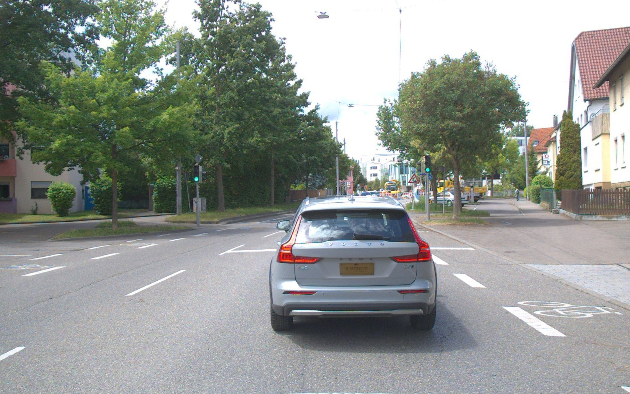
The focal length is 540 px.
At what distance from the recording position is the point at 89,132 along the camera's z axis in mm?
25575

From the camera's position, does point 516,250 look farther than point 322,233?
Yes

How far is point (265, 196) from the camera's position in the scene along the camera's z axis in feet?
188

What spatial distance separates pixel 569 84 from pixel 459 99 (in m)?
29.4

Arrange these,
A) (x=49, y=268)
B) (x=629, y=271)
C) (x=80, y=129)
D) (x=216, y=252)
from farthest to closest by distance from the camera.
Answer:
(x=80, y=129), (x=216, y=252), (x=49, y=268), (x=629, y=271)

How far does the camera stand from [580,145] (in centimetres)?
3951

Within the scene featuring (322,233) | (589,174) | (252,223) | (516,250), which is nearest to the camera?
(322,233)

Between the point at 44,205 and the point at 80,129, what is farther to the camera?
the point at 44,205

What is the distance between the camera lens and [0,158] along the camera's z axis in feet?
126

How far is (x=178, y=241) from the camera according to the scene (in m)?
20.4

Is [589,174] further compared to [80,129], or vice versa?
[589,174]

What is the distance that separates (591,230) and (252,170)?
3807 cm

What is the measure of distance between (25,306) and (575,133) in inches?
1558

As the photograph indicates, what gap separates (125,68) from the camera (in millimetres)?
24715

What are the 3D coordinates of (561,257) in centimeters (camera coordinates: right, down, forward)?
(583, 135, 1275)

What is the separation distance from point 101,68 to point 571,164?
106 feet

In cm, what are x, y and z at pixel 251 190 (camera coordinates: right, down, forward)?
(-630, -62, 5380)

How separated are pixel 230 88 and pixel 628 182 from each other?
24637 mm

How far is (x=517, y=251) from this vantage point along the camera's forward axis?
1388 centimetres

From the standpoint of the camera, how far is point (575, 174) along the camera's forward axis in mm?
39303

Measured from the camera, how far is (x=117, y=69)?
81.1 ft

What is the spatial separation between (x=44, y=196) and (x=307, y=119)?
22.2m

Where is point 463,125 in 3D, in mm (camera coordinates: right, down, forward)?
(6142, -2804, 22272)
